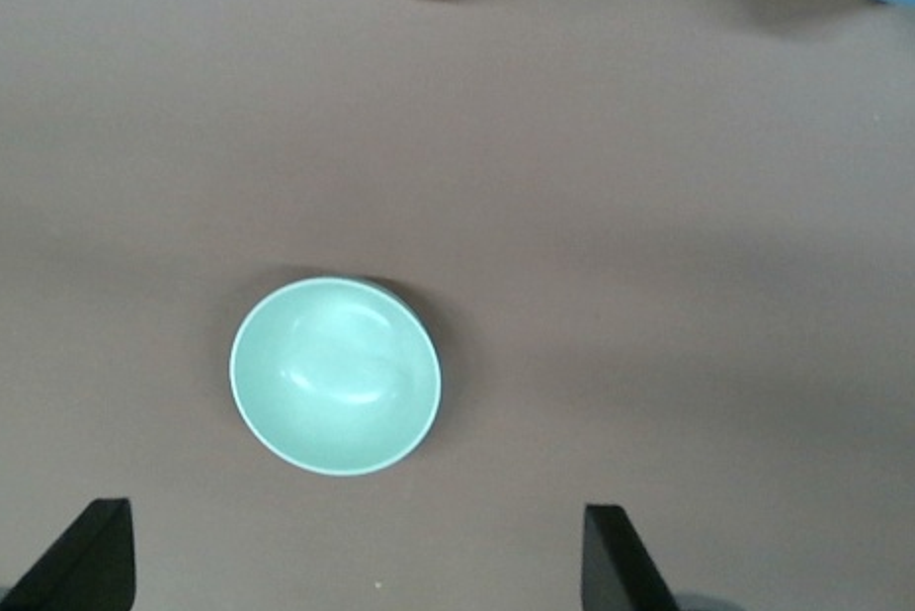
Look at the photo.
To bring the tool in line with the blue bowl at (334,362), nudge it left.
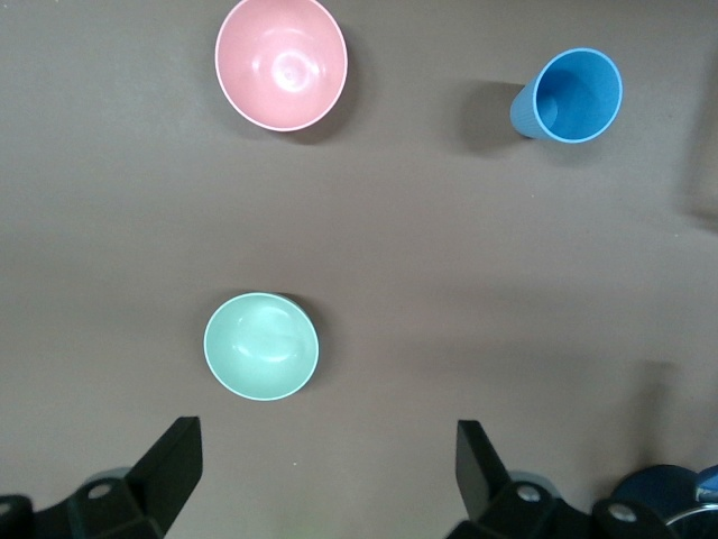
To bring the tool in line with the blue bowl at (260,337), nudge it left.
